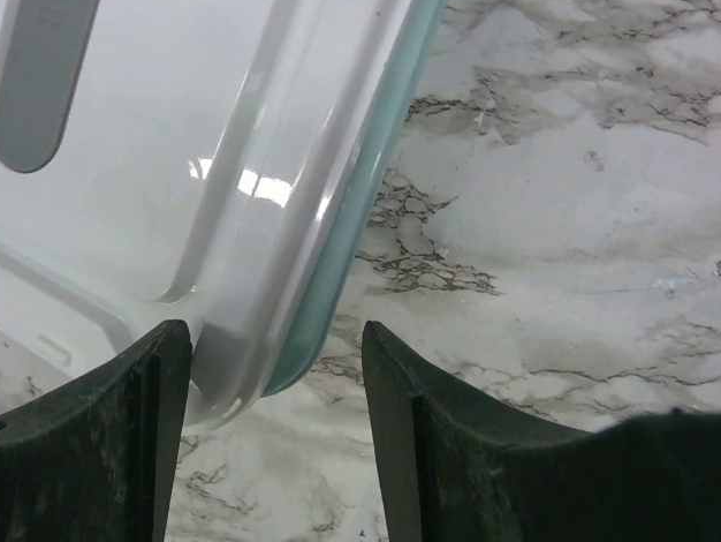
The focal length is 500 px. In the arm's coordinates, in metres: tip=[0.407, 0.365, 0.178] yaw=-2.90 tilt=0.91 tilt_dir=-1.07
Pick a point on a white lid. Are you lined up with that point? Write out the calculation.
White lid: pixel (162, 221)
Going straight down, the gripper lands at: (275, 331)
Gap right in the picture ~ -0.034 m
Gap up in the picture ~ 0.033 m
Picture right, in the arm's axes = (cos(yaw), sin(yaw)) = (cos(-2.90), sin(-2.90)) = (-0.971, -0.239)
Picture up, in the arm's axes = (-sin(yaw), cos(yaw)) = (0.239, -0.971)
Move = gap right * picture right + gap up * picture up = -0.034 * (-0.971, -0.239) + 0.033 * (0.239, -0.971) = (0.041, -0.024) m
Target = tip + move = (0.407, 0.365) + (0.041, -0.024) = (0.448, 0.341) m
Distance to move = sqrt(0.041**2 + (-0.024)**2) = 0.048 m
Lined up (within 0.02 m)? 0.048 >= 0.02, so no
